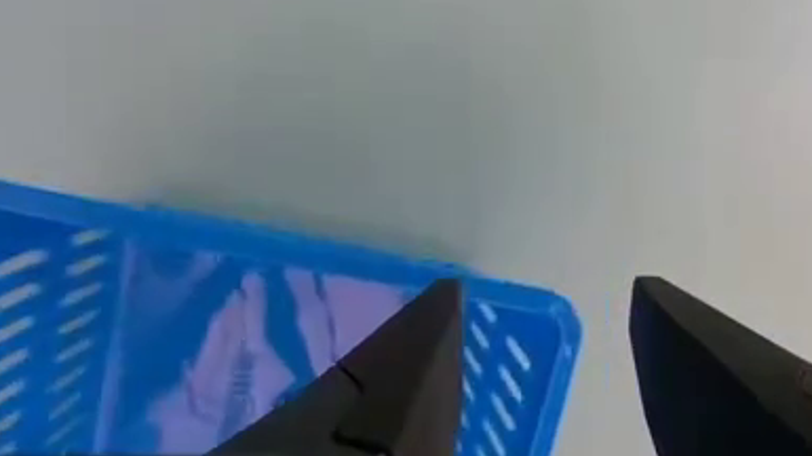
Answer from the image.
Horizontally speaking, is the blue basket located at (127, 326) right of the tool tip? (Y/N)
N
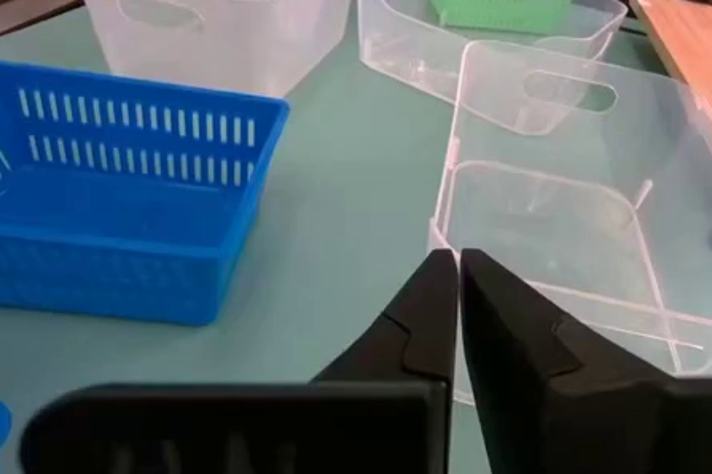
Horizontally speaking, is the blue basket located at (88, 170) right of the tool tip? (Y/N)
N
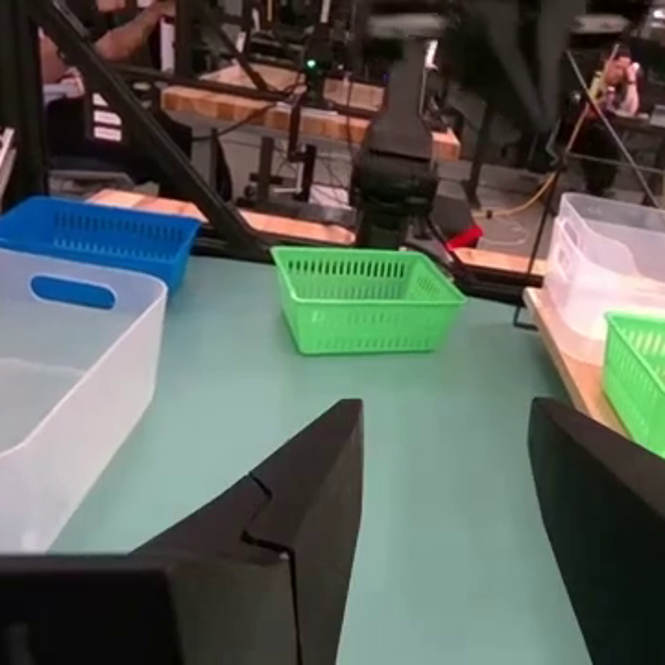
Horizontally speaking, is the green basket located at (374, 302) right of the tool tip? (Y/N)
N
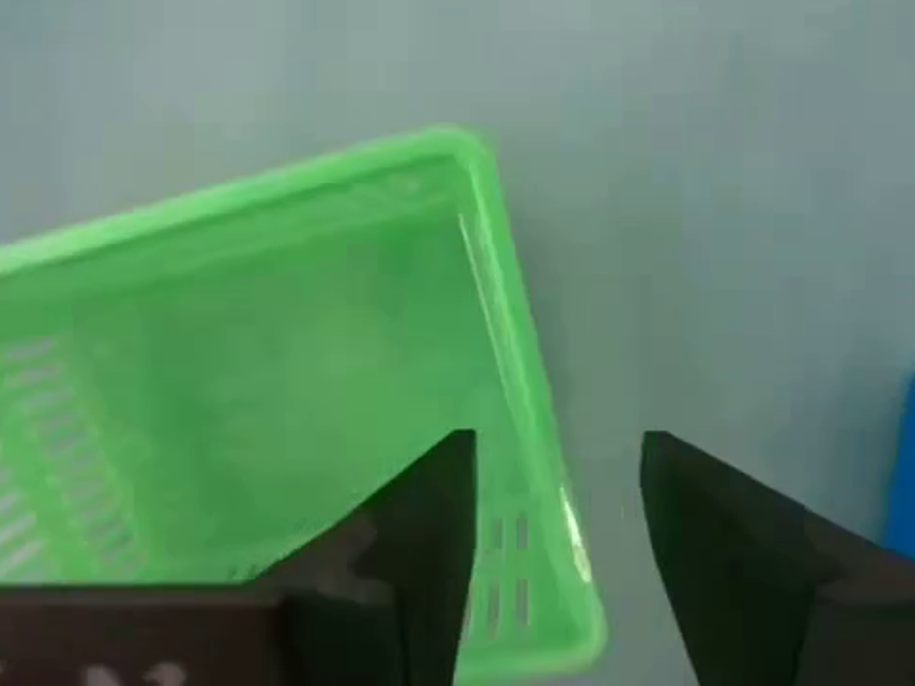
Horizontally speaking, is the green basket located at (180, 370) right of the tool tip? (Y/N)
N
